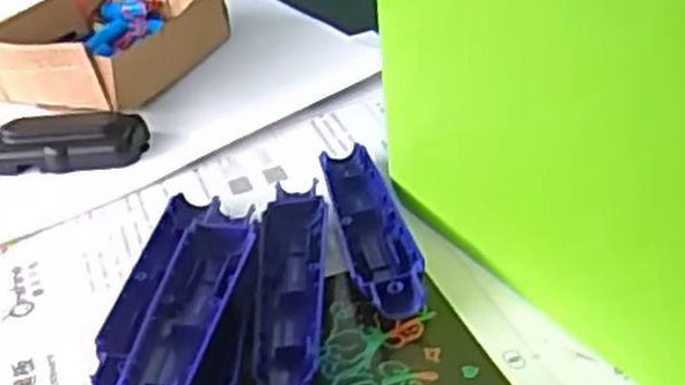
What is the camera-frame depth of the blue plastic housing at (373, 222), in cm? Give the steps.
Edges: (353, 146), (410, 319)
True size across the view ~ 10.9 cm
Size in the image = sqrt((410 - 353)**2 + (319 - 146)**2) = 182 px
Focal length ~ 890 px
Depth = focal length * true size / size in the image = 890 * 10.9 / 182 = 53.3 cm
